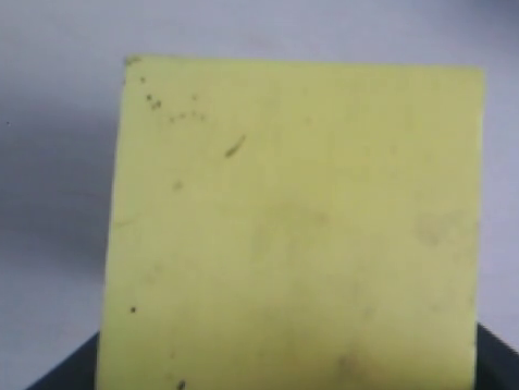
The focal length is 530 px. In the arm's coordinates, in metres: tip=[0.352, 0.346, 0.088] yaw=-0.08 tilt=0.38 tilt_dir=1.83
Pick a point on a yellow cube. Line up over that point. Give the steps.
Yellow cube: pixel (289, 246)
Spot straight below the gripper: (314, 278)
Gap right in the image ≈ 0.003 m
Gap up in the image ≈ 0.025 m
Image right, in the arm's axes = (cos(yaw), sin(yaw)) = (cos(-0.08), sin(-0.08)) = (0.997, -0.080)
Image up, in the arm's axes = (-sin(yaw), cos(yaw)) = (0.080, 0.997)
Move = gap right × image right + gap up × image up = 0.003 × (0.997, -0.080) + 0.025 × (0.080, 0.997) = (0.005, 0.025) m
New position = tip + move = (0.352, 0.346) + (0.005, 0.025) = (0.357, 0.371) m
Distance to move = √(0.005² + 0.025²) = 0.025 m
Lined up to begin with (within 0.02 m)? 0.025 ≥ 0.02, so no
